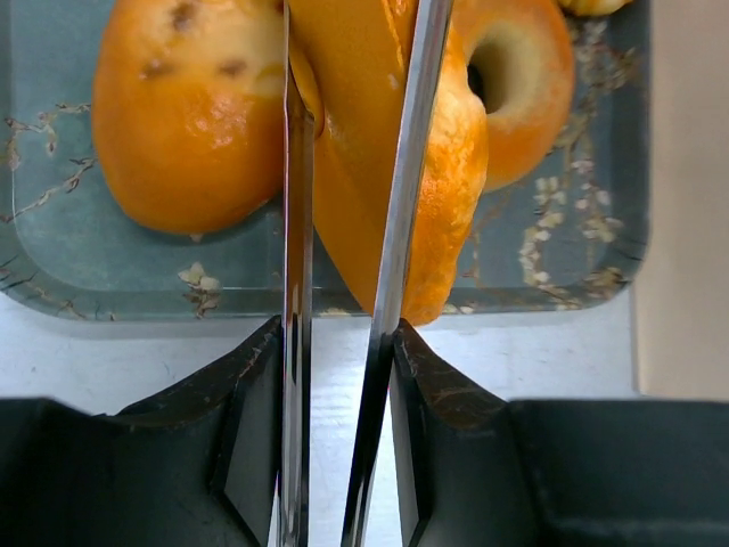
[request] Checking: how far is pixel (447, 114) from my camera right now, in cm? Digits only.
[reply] 12.2
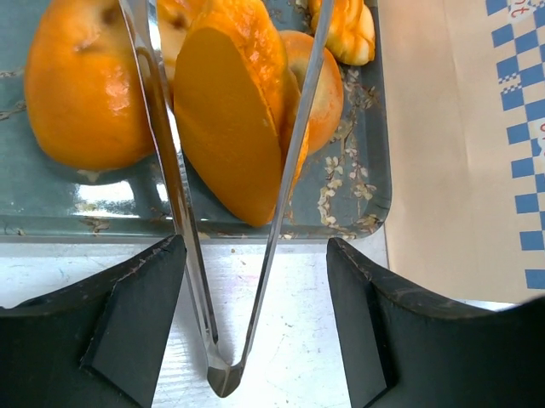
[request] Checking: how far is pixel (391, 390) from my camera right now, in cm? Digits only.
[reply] 7.5
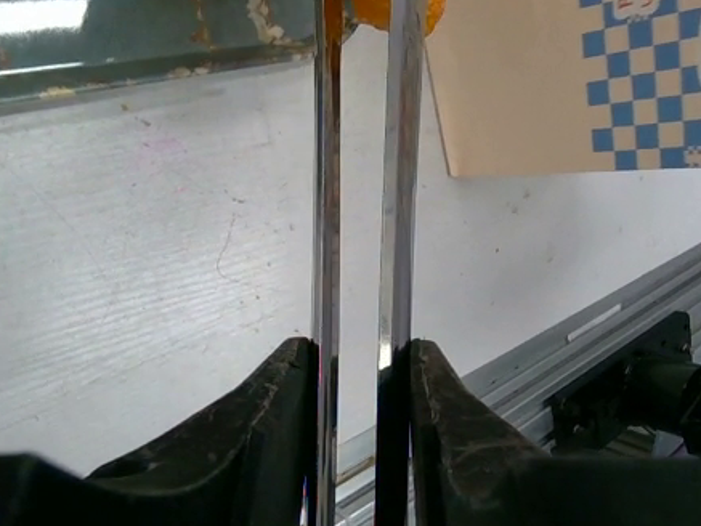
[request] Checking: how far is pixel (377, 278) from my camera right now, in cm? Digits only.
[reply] 37.8
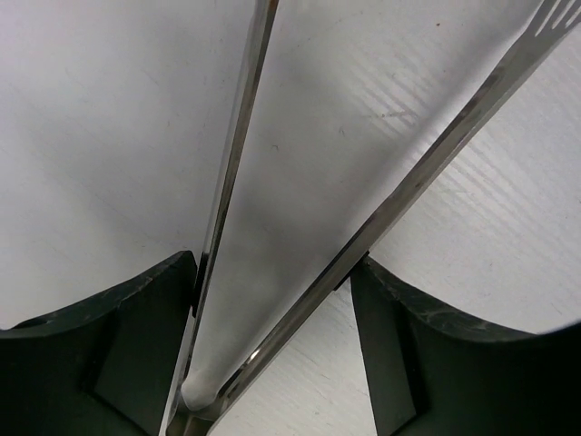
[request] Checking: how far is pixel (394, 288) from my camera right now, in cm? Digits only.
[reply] 10.2
